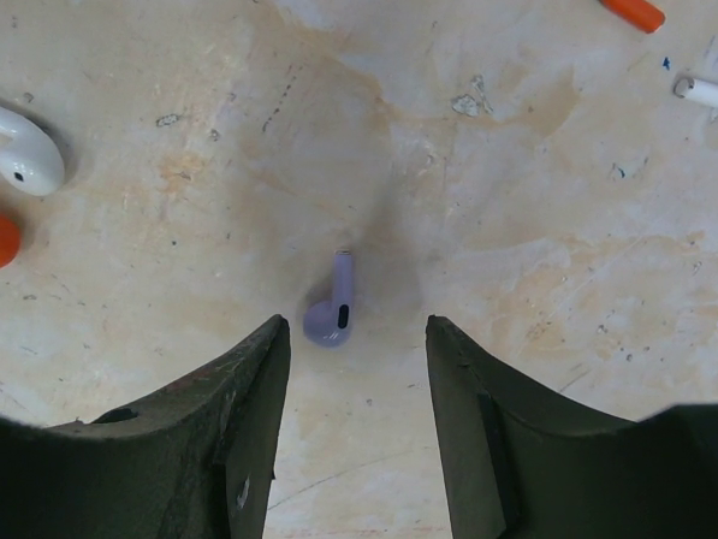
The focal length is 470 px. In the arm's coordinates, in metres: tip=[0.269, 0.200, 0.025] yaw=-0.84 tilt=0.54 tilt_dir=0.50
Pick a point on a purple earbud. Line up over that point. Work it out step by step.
Purple earbud: at (333, 309)
Spot straight below the gripper: (356, 307)
Error right in the picture ~ -0.008 m
Error up in the picture ~ 0.000 m
Picture right, in the arm's axes = (cos(yaw), sin(yaw)) = (cos(-0.84), sin(-0.84)) = (0.667, -0.745)
Picture up, in the arm's axes = (-sin(yaw), cos(yaw)) = (0.745, 0.667)
Move = error right * picture right + error up * picture up = -0.008 * (0.667, -0.745) + 0.000 * (0.745, 0.667) = (-0.005, 0.006) m
Goal = tip + move = (0.269, 0.200) + (-0.005, 0.006) = (0.264, 0.206) m
Distance to move = sqrt((-0.005)**2 + 0.006**2) = 0.008 m
Already lined up (within 0.02 m)? 0.008 < 0.02, so yes
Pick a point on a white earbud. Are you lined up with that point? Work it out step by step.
White earbud: at (24, 153)
Spot straight below the gripper: (356, 307)
Error right in the picture ~ -0.087 m
Error up in the picture ~ 0.054 m
Picture right, in the arm's axes = (cos(yaw), sin(yaw)) = (cos(-0.84), sin(-0.84)) = (0.667, -0.745)
Picture up, in the arm's axes = (-sin(yaw), cos(yaw)) = (0.745, 0.667)
Move = error right * picture right + error up * picture up = -0.087 * (0.667, -0.745) + 0.054 * (0.745, 0.667) = (-0.018, 0.101) m
Goal = tip + move = (0.269, 0.200) + (-0.018, 0.101) = (0.251, 0.301) m
Distance to move = sqrt((-0.018)**2 + 0.101**2) = 0.103 m
Lined up (within 0.02 m)? 0.103 >= 0.02, so no
